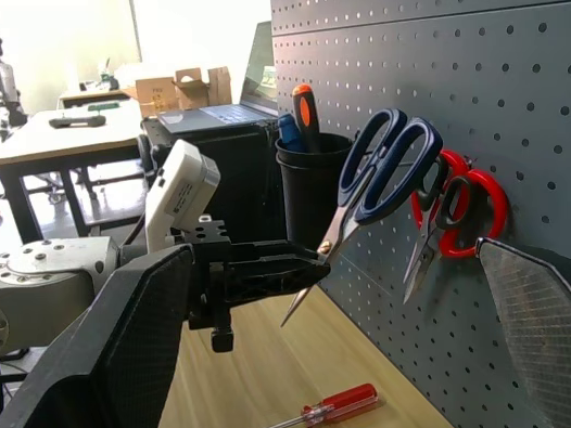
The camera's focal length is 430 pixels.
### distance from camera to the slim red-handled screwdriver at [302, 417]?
I'd estimate 42.9 cm.

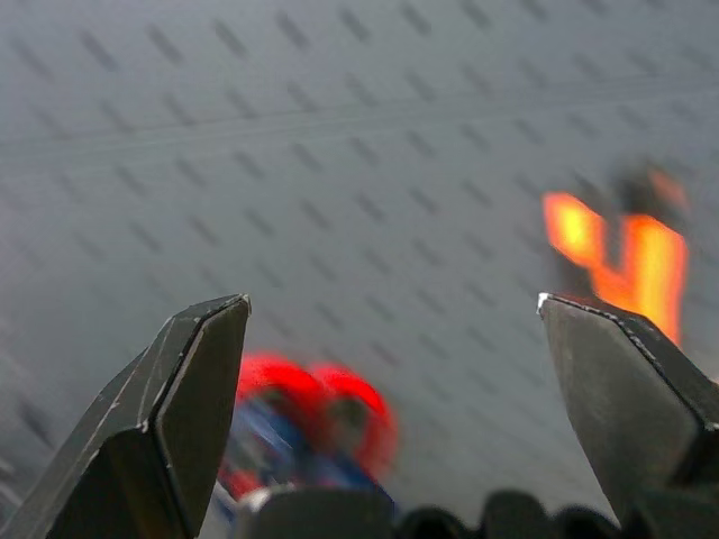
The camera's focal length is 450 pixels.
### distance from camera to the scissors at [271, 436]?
I'd estimate 19.3 cm.

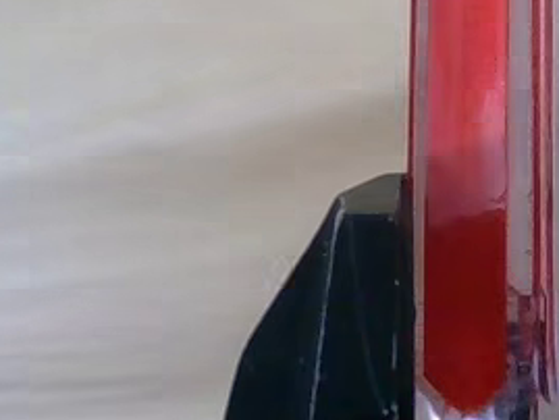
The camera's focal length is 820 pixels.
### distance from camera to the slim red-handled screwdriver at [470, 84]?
I'd estimate 9.3 cm.

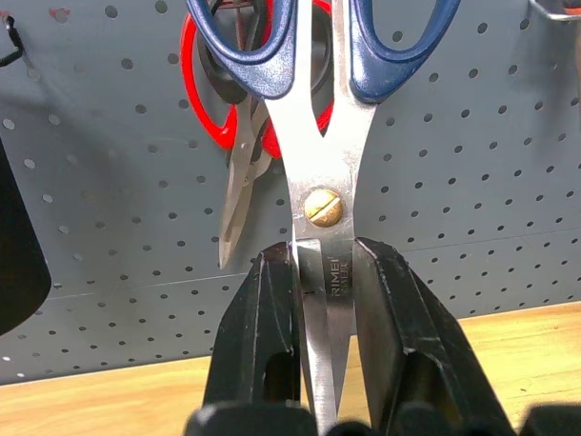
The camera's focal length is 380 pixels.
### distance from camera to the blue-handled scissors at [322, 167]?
I'd estimate 9.8 cm.

